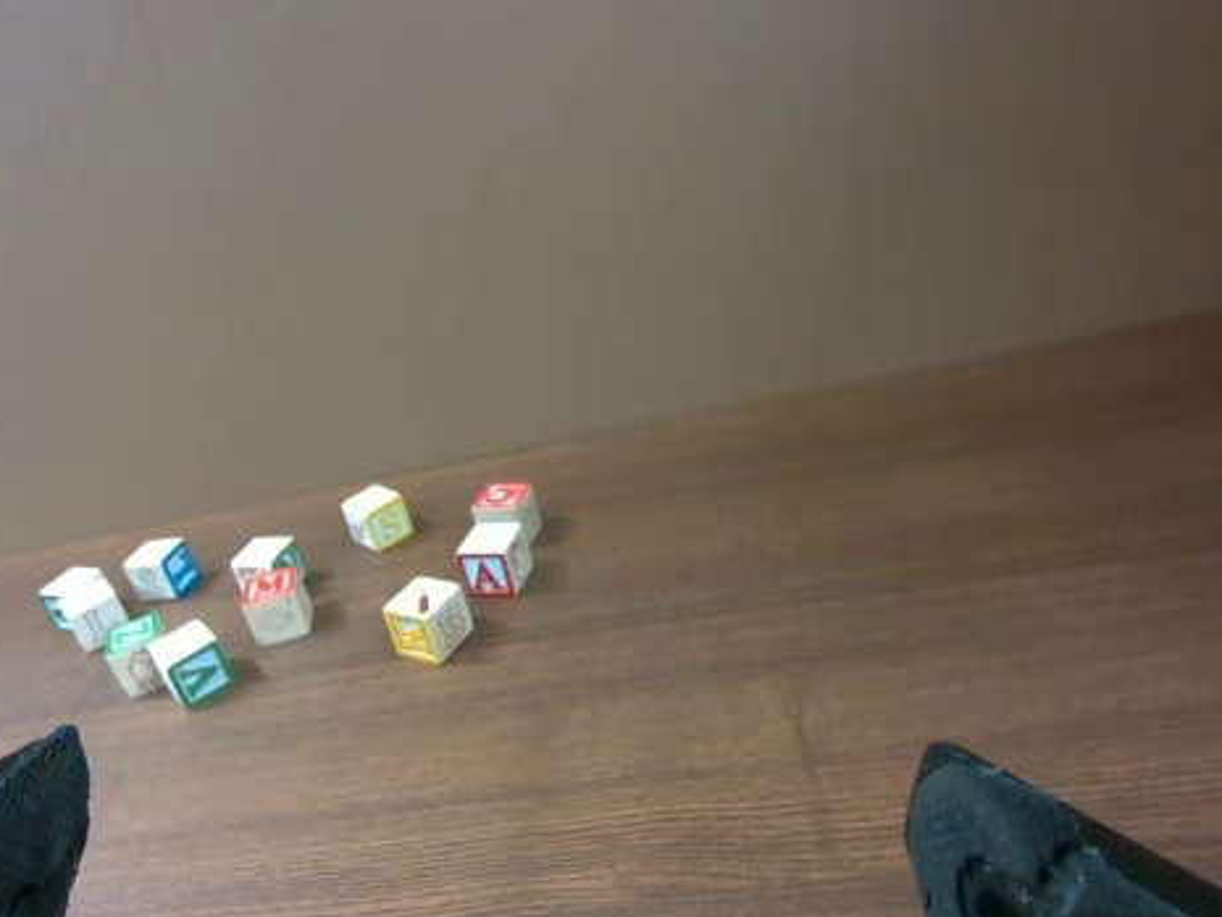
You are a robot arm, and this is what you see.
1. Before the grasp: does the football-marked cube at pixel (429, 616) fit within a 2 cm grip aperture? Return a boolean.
False
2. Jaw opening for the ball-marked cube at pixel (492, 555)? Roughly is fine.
Looks like 4 cm.
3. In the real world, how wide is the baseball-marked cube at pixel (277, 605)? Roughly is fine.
Around 3 cm, I'd say.
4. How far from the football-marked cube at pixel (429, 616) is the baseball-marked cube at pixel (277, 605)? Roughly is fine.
Straight line: 11 cm.
